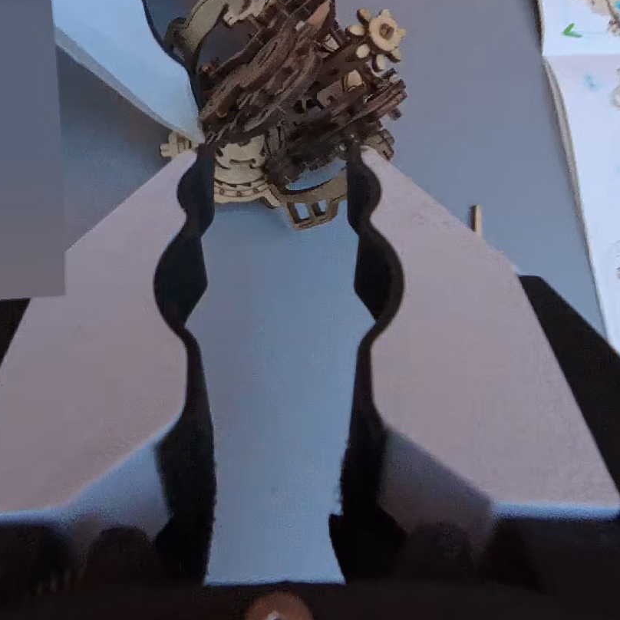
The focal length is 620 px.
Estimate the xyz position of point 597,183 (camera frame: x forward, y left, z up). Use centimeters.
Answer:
(26.1, -12.2, 5.7)

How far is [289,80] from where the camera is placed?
0.488 ft

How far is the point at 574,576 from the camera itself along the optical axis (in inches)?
2.51

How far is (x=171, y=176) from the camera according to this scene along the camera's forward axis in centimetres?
11.5

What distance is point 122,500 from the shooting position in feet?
0.232

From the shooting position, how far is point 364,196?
0.386ft

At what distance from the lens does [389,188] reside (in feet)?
0.371

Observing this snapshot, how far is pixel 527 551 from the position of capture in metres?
0.065

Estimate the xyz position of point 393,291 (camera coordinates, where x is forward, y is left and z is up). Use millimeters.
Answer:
(95, -12, 4)

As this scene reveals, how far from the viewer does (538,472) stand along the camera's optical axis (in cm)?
7.1

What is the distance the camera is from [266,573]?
0.215 metres

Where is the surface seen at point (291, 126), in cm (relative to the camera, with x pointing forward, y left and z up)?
(18.7, 0.6, 5.9)
